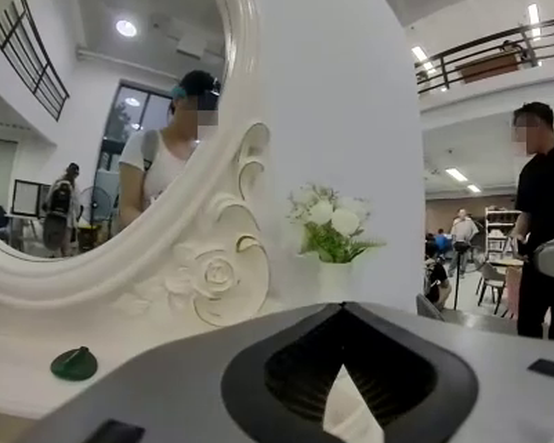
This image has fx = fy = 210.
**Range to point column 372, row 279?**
52.8 centimeters

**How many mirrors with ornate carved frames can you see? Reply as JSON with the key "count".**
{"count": 1}

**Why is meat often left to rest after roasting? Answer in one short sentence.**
Resting helps the meat hold on to its juices when it is cut.

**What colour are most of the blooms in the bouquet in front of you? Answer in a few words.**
Mostly white

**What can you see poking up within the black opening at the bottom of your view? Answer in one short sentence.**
A white, pointed piece of something thin, like paper or tissue, is poking up there.

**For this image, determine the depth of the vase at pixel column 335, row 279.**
32.9 centimeters

